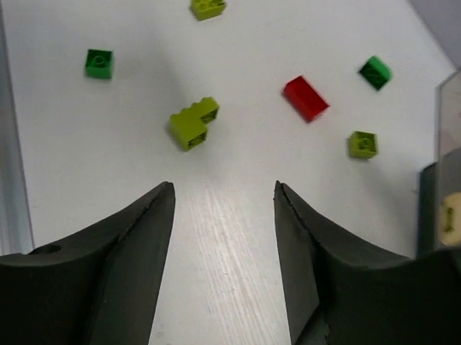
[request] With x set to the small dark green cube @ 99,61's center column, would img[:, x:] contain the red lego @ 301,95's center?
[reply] yes
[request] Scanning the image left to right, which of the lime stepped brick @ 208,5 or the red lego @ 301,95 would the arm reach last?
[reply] the red lego
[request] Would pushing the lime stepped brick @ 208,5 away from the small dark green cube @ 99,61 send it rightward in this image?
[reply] yes
